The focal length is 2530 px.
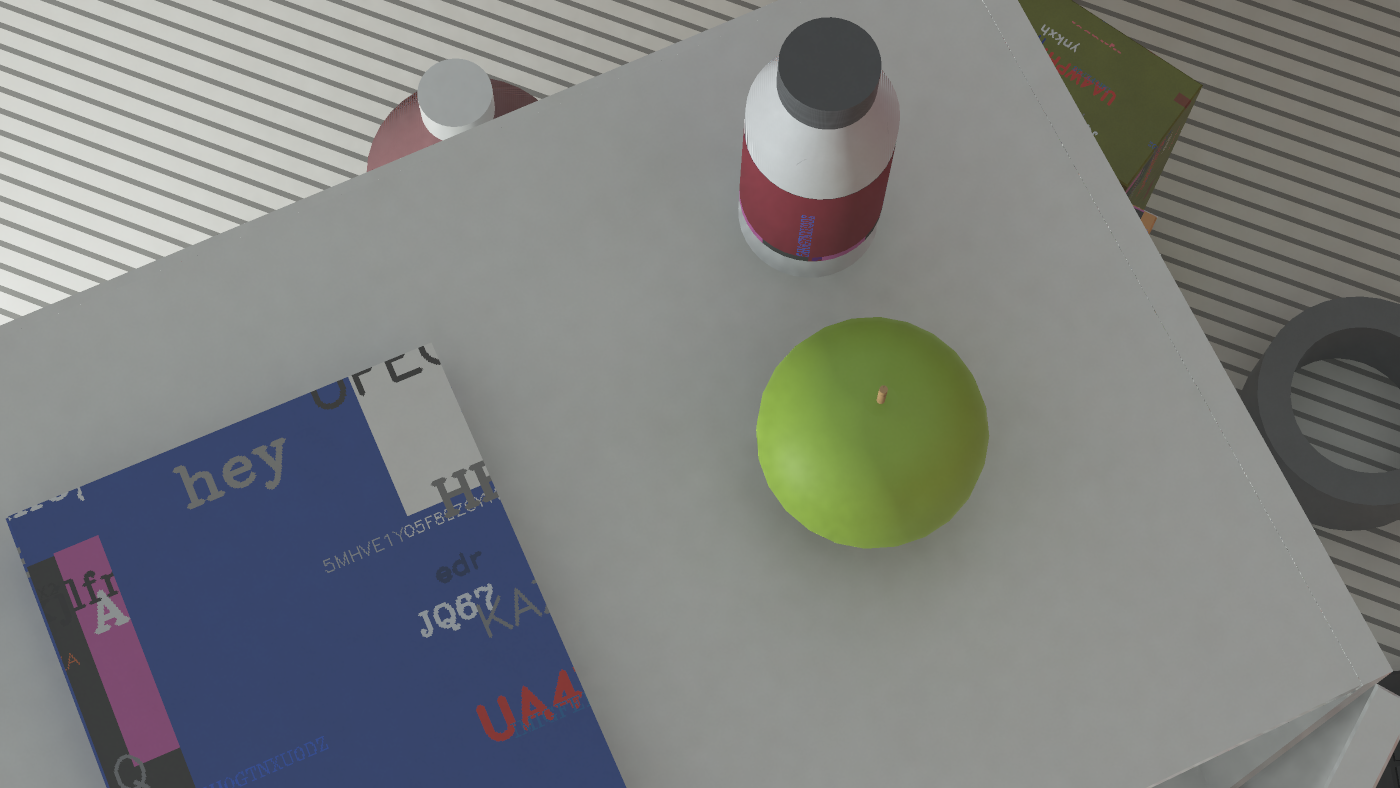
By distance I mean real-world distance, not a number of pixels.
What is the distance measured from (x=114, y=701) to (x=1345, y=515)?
2.298 ft

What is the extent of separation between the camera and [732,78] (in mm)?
855

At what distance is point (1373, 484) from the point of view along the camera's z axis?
124.0 centimetres

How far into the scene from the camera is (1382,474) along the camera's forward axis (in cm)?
124.2

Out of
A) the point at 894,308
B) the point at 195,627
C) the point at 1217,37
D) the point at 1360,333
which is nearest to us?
the point at 195,627

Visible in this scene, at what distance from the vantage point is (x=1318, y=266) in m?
1.327

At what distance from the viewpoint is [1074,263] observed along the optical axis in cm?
83.6

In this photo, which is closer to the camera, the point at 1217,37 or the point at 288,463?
the point at 288,463

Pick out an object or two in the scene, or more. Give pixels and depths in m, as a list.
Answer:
- bottle (817, 150): 0.749 m

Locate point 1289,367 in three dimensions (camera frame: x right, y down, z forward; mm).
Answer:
(293, -13, 1258)

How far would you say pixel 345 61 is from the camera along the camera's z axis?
1.356 metres

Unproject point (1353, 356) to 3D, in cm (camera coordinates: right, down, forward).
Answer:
(33.7, -1.9, 130.6)

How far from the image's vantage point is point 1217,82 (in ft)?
4.459

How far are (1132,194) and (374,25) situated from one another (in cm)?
42.4

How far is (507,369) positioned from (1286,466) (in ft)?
1.806

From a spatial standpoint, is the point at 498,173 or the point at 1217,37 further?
the point at 1217,37

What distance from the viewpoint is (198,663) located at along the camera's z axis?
2.527 feet
